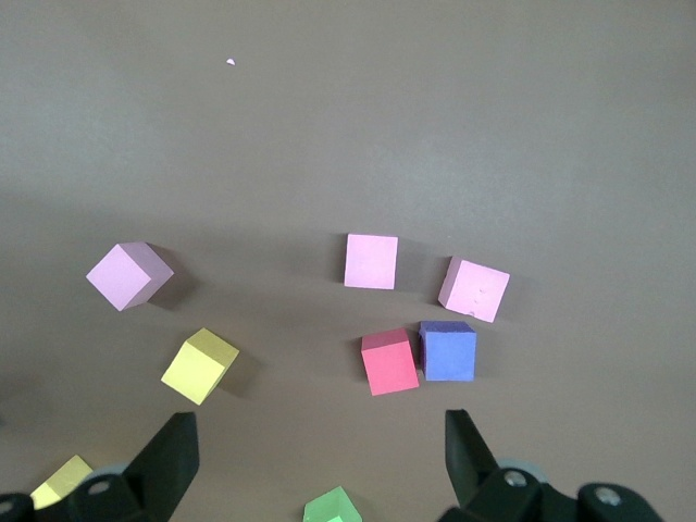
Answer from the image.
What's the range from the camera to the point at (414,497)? 0.592 m.
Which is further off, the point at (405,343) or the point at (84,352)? The point at (84,352).
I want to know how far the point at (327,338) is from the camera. 0.572 m.
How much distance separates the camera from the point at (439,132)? 0.532 m.
